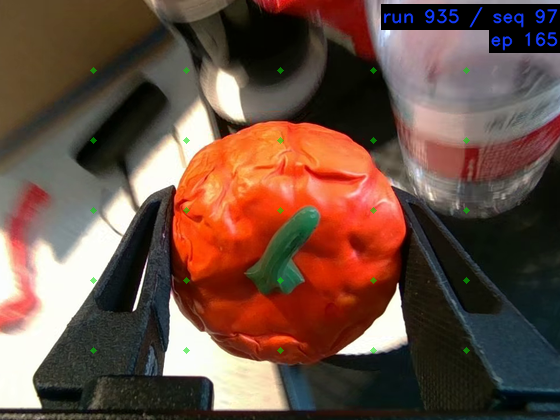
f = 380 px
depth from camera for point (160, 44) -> 382 mm or so.
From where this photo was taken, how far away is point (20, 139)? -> Roughly 398 mm.
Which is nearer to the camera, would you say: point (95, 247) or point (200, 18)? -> That would be point (200, 18).
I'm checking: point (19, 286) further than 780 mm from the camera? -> no
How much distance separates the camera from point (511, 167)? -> That's 159 mm.
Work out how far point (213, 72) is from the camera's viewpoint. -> 337 mm, roughly.
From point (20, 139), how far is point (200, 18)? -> Around 272 mm, point to point.
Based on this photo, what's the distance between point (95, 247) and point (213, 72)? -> 193 mm or so.
